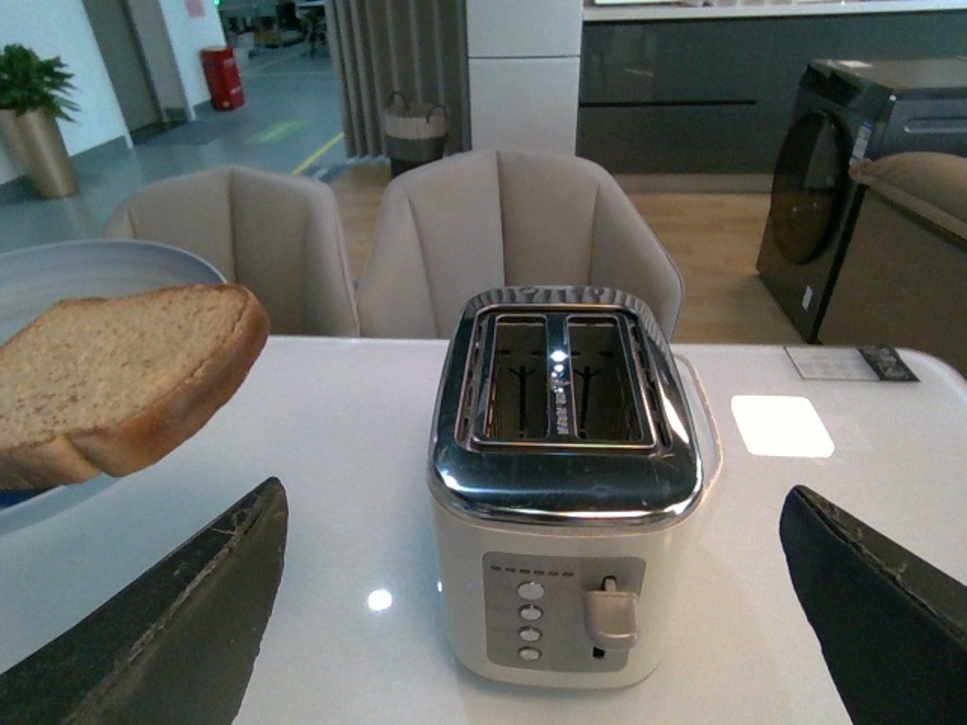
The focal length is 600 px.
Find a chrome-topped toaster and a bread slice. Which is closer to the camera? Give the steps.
Chrome-topped toaster: at (571, 467), depth ≈ 31.5 cm
Bread slice: at (109, 381), depth ≈ 23.3 cm
Compare the depths: 23.3 < 31.5
Closer: bread slice
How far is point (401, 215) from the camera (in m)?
0.902
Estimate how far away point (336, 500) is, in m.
0.562
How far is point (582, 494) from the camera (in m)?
0.301
